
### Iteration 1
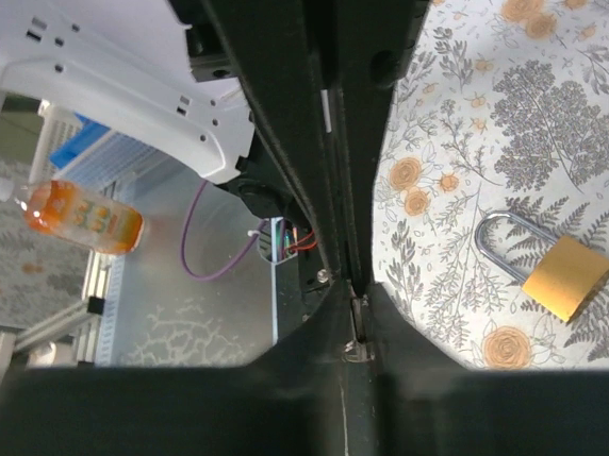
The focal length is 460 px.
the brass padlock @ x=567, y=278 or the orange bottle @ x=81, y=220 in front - The brass padlock.

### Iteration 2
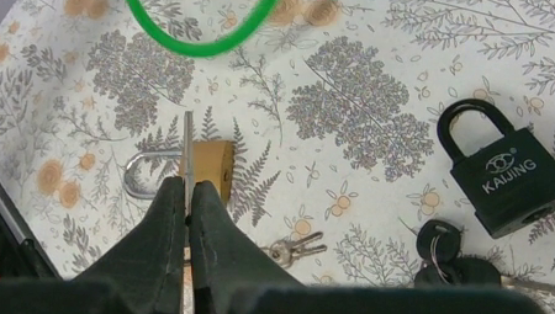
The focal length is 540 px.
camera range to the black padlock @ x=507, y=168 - 34.5 cm.
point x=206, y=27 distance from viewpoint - 50.9 cm.
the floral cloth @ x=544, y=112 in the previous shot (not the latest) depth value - 40.7 cm.
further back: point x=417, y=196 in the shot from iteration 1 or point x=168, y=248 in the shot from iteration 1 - Point x=168, y=248 in the shot from iteration 1.

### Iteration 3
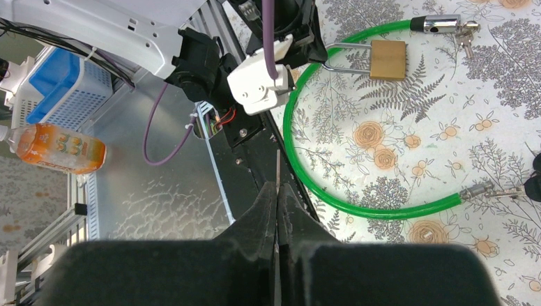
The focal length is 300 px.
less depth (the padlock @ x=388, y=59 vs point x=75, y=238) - The padlock @ x=388, y=59.
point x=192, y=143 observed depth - 58.8 cm.
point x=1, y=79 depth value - 110.4 cm.

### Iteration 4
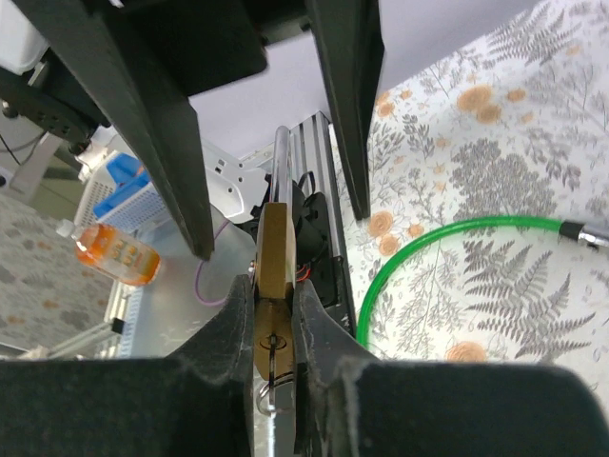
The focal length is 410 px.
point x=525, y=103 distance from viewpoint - 53.6 cm.
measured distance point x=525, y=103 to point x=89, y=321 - 223.7 cm.
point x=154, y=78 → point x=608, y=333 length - 41.3 cm.
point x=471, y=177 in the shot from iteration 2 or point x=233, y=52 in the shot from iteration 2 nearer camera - Point x=471, y=177 in the shot from iteration 2.
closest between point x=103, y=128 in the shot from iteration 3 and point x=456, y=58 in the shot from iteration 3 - Point x=456, y=58 in the shot from iteration 3.
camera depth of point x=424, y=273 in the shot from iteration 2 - 36.4 cm.
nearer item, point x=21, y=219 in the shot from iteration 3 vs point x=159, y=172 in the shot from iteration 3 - Point x=159, y=172 in the shot from iteration 3.
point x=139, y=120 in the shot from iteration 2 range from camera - 51.5 cm.
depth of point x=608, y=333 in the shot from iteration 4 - 36.8 cm.
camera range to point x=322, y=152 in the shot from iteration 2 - 42.7 cm.
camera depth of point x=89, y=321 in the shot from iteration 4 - 212.5 cm.
